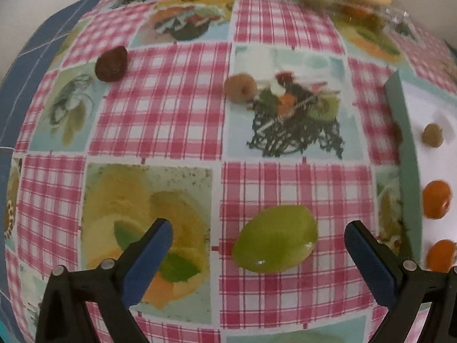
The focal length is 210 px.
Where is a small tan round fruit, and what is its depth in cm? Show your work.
Position in the image: (239, 87)
Edges: (225, 92), (256, 85)
Apparent span = √((256 − 225)² + (92 − 85)²) = 32 px
True span ≈ 2.5 cm
Depth = focal length × true span ÷ apparent span = 210 × 2.5 ÷ 32 = 16.4 cm
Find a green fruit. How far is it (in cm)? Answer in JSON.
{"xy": [280, 237], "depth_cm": 10.4}
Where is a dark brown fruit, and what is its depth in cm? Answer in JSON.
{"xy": [110, 68], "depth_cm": 14.0}
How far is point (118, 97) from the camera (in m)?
0.156
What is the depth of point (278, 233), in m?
0.104
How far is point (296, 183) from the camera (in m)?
0.147
